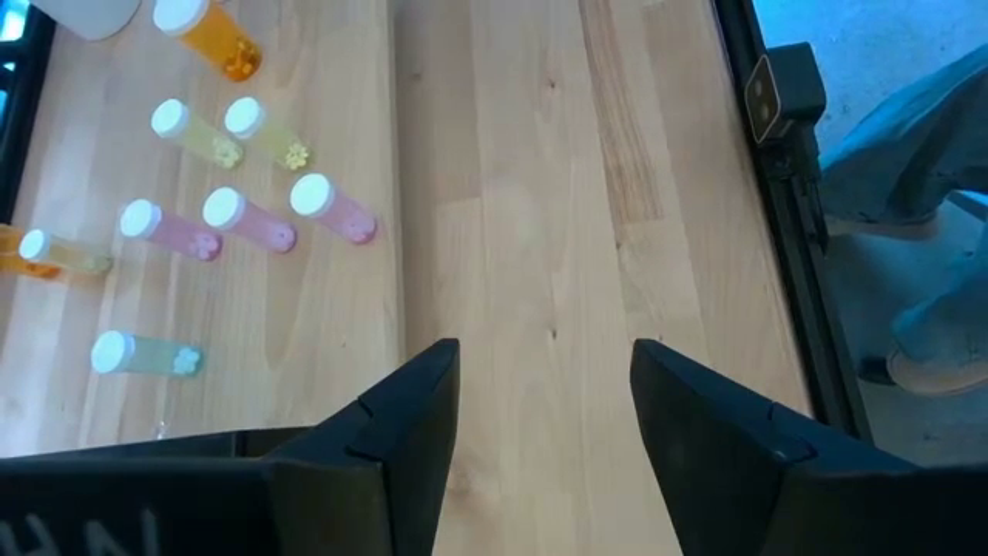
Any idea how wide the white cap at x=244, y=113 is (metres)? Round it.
I'd say 0.03m.
